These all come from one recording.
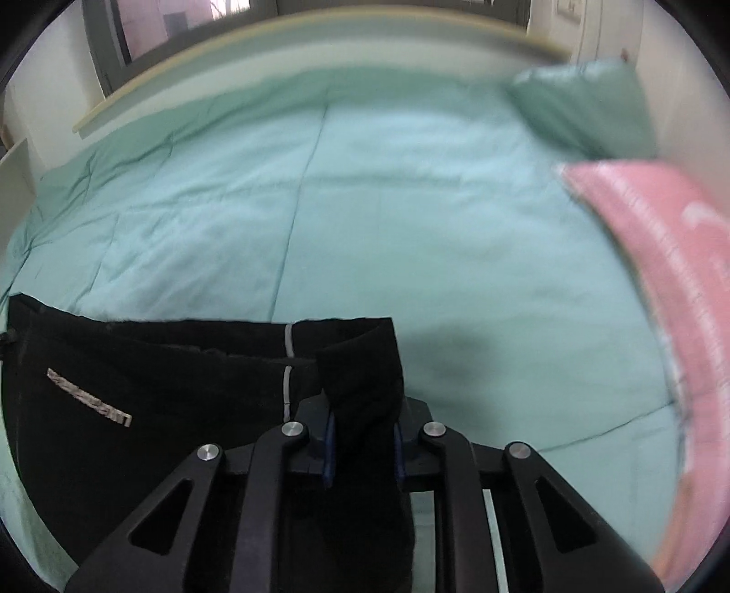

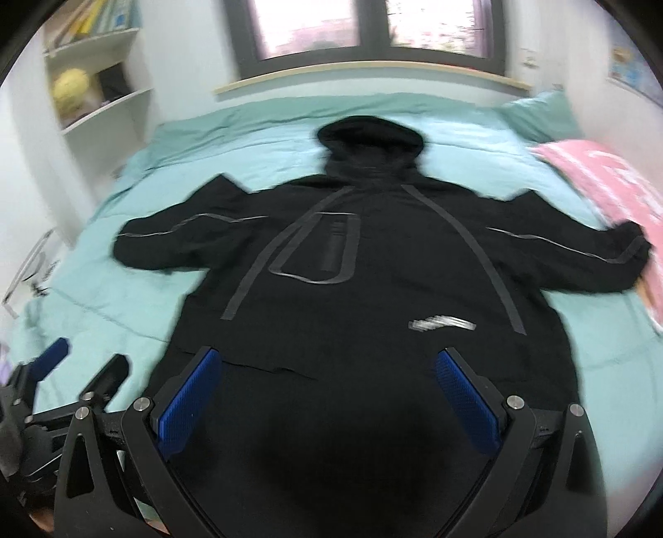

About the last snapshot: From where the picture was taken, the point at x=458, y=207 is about 40.1cm away.
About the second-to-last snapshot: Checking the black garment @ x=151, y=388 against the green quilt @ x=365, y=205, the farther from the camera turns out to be the green quilt.
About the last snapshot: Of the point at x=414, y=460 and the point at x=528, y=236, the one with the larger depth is the point at x=528, y=236.
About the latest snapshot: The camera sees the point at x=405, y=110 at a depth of 73.5cm.
